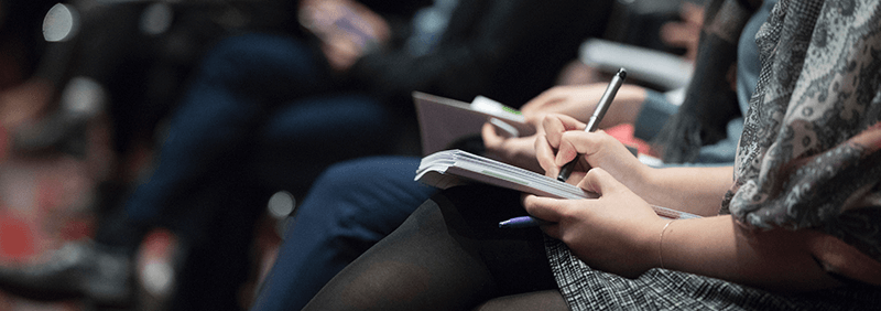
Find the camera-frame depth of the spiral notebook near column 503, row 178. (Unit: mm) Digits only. 734
